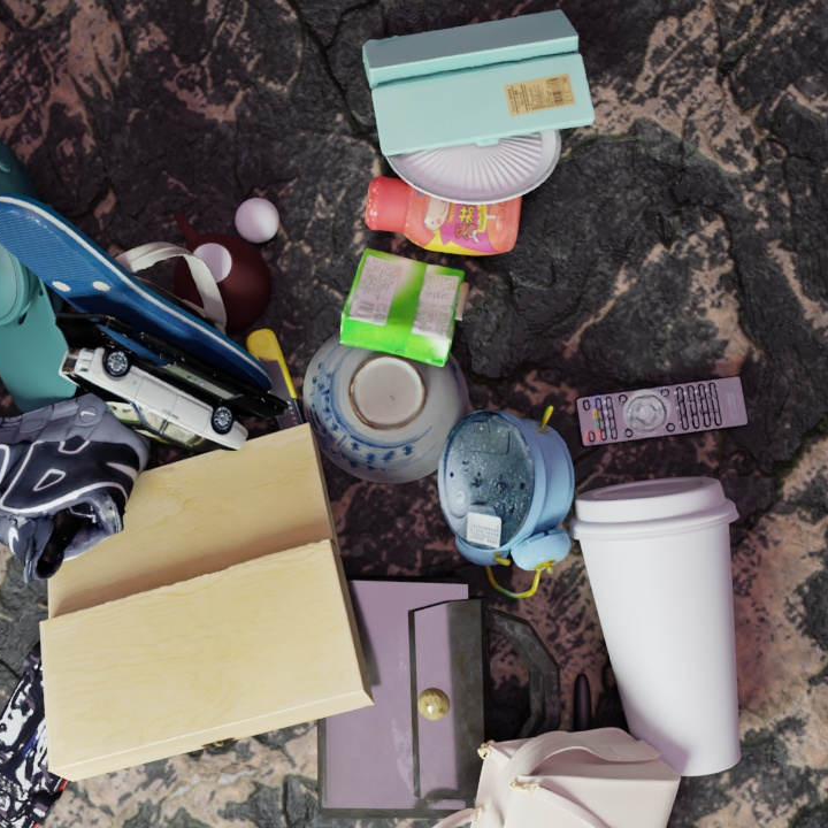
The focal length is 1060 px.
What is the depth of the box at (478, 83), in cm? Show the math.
Edges: (372, 102), (584, 67)
True size across the view ≈ 18.9 cm
Size in pixels = sqrt((584 - 372)^2 + (102 - 67)^2) = 215 px
Distance from the camera = focal length * true size / size in pixels = 1060 * 18.9 / 215 = 93.2 cm
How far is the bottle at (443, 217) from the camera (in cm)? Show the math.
Edges: (366, 206), (517, 232)
True size across the view ≈ 13.6 cm
Size in pixels = sqrt((517 - 366)^2 + (232 - 206)^2) = 153 px
Distance from the camera = focal length * true size / size in pixels = 1060 * 13.6 / 153 = 94.2 cm
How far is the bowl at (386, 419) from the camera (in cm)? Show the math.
Edges: (303, 405), (470, 405)
True size across the view ≈ 14.6 cm
Size in pixels = 470 - 303 = 167 px
Distance from the camera = focal length * true size / size in pixels = 1060 * 14.6 / 167 = 92.7 cm
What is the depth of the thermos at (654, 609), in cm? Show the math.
Edges: (680, 477), (682, 776)
True size across the view ≈ 24.3 cm
Size in pixels = sqrt((682 - 680)^2 + (776 - 477)^2) = 299 px
Distance from the camera = focal length * true size / size in pixels = 1060 * 24.3 / 299 = 86.1 cm
